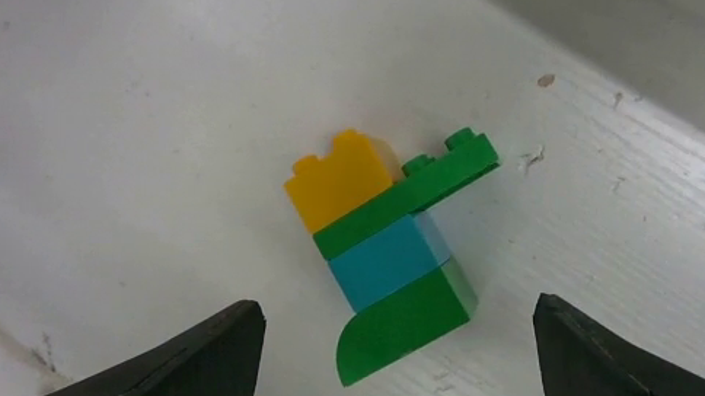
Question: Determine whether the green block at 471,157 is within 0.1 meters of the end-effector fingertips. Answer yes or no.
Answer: yes

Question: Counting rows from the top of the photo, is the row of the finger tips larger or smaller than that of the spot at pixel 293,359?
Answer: smaller

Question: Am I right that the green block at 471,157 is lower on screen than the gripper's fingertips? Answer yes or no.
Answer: no

